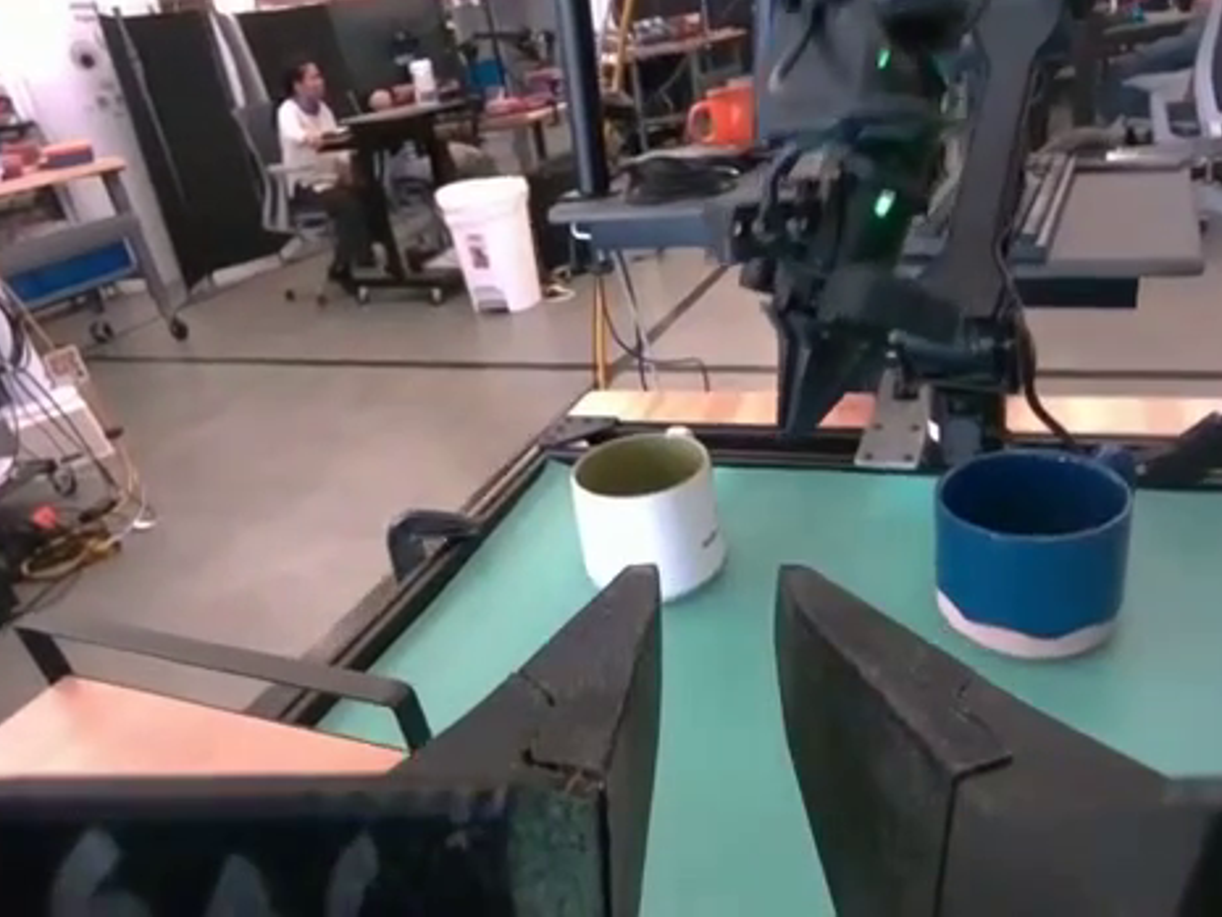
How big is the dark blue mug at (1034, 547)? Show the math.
Real size ≈ 12.4 cm
Opposite edges: (1034, 453), (1034, 658)
Size in pixels = 658 - 453 = 205 px
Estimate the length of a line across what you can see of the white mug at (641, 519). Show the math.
Real size ≈ 9.2 cm
Opposite edges: (580, 530), (714, 507)
Size in pixels = sqrt((714 - 580)^2 + (530 - 507)^2) = 136 px
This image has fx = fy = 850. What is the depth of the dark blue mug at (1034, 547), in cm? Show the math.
Distance from the camera = focal length * real size / size in pixels = 850 * 12.4 / 205 = 51.4 cm
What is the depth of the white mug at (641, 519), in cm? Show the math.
Distance from the camera = focal length * real size / size in pixels = 850 * 9.2 / 136 = 57.5 cm
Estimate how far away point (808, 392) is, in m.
0.479
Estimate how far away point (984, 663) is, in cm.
48.3
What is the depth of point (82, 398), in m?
3.257
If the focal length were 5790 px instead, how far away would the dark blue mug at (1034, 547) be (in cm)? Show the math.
Distance from the camera = focal length * real size / size in pixels = 5790 * 12.4 / 205 = 350.2 cm
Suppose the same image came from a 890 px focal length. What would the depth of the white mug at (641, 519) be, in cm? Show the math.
Distance from the camera = focal length * real size / size in pixels = 890 * 9.2 / 136 = 60.2 cm
